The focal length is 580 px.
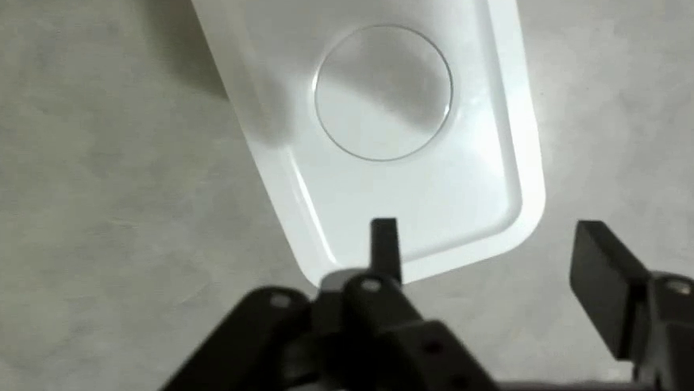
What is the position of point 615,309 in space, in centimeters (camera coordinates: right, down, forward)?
(6.4, 2.7, 13.5)

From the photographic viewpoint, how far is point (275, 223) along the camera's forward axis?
1.357 ft

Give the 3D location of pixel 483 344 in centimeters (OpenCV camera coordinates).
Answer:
(11.2, 12.2, 47.2)

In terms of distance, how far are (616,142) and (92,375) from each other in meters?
0.426

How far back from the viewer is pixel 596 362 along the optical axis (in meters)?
0.488

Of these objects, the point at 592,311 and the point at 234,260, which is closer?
the point at 592,311

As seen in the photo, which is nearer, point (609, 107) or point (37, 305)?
point (609, 107)

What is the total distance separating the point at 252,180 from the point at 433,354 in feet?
1.038

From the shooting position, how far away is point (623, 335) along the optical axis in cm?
13.2

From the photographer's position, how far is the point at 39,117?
37.2 centimetres

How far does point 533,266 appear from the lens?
17.38 inches

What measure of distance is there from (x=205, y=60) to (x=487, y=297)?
0.890ft

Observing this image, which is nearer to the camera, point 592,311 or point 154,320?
point 592,311

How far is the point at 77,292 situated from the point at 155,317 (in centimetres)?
5.6

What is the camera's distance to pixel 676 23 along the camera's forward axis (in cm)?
36.6

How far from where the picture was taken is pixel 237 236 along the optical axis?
0.416m

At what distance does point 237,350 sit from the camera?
103mm
